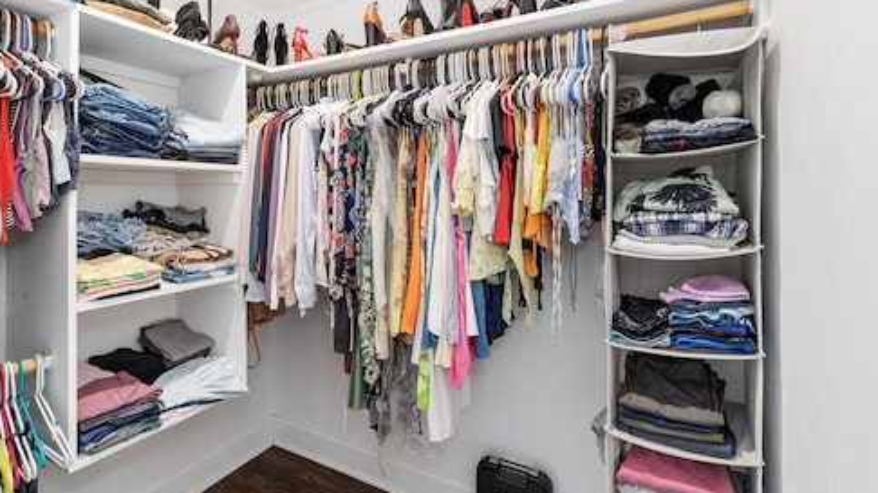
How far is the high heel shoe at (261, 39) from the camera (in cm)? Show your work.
Edge pixels: (264, 20), (259, 63)
Actual span across the line of sight ≈ 19.0 cm
Apparent span = √((264 − 259)² + (63 − 20)²) = 43 px
Focal length ≈ 440 px
Depth = focal length × actual span ÷ apparent span = 440 × 19.0 ÷ 43 = 194.4 cm
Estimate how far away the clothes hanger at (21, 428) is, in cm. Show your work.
Edge pixels: (4, 362), (33, 480)
Actual span across the line of sight ≈ 31.3 cm
Apparent span = √((33 − 4)² + (480 − 362)²) = 122 px
Depth = focal length × actual span ÷ apparent span = 440 × 31.3 ÷ 122 = 112.9 cm
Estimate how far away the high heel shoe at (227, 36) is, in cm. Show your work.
Edge pixels: (231, 14), (231, 54)
Actual span across the line of sight ≈ 15.8 cm
Apparent span = 54 − 14 = 40 px
Depth = focal length × actual span ÷ apparent span = 440 × 15.8 ÷ 40 = 173.8 cm
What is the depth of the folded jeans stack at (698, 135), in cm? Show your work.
Edge pixels: (640, 138), (757, 134)
Actual span across the line of sight ≈ 28.4 cm
Apparent span = √((757 − 640)² + (138 − 134)²) = 117 px
Depth = focal length × actual span ÷ apparent span = 440 × 28.4 ÷ 117 = 106.8 cm
